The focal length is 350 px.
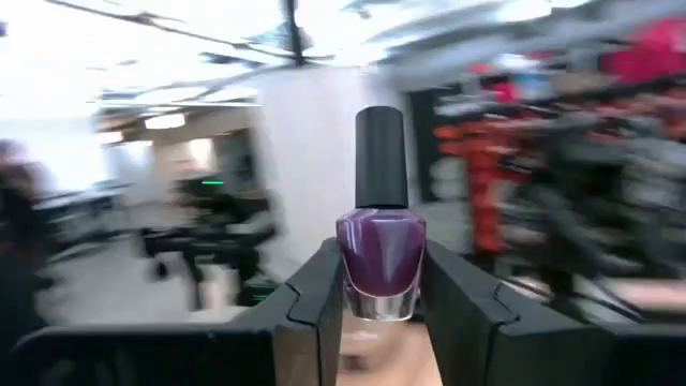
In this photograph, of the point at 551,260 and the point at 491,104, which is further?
the point at 491,104

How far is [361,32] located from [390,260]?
4.65 meters

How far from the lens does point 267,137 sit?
44.4 centimetres

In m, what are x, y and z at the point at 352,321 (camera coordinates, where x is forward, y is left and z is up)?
(0.549, -0.012, -0.200)

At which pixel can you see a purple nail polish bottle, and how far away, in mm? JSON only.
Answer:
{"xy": [381, 241], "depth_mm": 93}

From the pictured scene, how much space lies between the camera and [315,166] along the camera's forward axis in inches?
16.75

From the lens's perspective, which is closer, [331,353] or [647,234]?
[331,353]

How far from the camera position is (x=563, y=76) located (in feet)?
6.25

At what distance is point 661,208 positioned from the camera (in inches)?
12.96

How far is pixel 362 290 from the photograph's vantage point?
3.83 inches

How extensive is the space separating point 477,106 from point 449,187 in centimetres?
62.5

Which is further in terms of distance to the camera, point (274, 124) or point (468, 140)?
point (468, 140)

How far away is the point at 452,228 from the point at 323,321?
2.84 metres

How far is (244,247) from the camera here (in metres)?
0.72

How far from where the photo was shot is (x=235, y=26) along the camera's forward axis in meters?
3.58

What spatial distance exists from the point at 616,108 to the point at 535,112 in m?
0.39

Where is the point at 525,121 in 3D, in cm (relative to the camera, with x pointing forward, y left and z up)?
(208.6, -109.7, 44.6)

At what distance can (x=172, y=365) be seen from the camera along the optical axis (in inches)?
1.41
